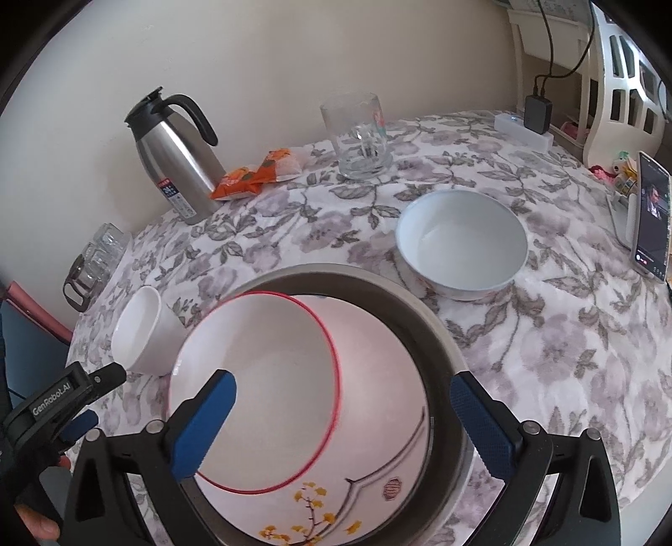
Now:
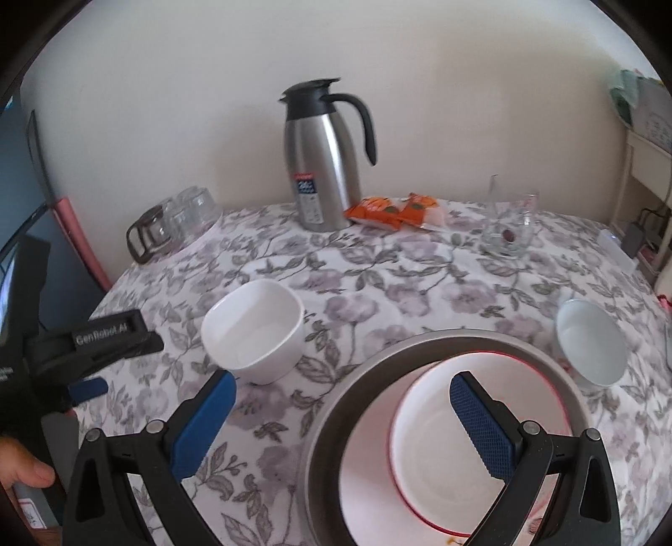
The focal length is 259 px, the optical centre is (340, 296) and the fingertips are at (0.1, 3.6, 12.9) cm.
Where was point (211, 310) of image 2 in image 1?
[114, 330]
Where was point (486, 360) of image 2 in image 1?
[243, 306]
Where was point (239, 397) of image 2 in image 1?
[154, 391]
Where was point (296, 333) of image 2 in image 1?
[159, 324]
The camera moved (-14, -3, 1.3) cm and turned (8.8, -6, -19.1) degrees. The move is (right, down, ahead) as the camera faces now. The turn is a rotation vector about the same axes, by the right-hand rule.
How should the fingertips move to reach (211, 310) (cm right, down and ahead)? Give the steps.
Match in image 1: (114, 330)
Lens distortion: too large to triangulate
Depth ~ 26.9 cm
Right of the camera ~ -14.8 cm
Down from the camera ~ 1.6 cm
From the fingertips = (right, down, depth) - fingertips = (-14.8, 1.6, 26.9) - (0.1, 3.6, 12.9) = (-14.9, -2.0, 14.0) cm
If I closed now, would that point be between the fingertips? no
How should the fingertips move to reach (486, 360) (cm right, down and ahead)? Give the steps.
Match in image 1: (243, 306)
Lens distortion: too large to triangulate
Depth ~ 14.5 cm
Right of the camera ~ 9.4 cm
Down from the camera ~ 4.2 cm
From the fingertips = (right, down, depth) - fingertips = (9.4, 4.2, 14.5) - (0.1, 3.6, 12.9) = (9.3, 0.6, 1.6) cm
If I closed now, would that point be between the fingertips? no
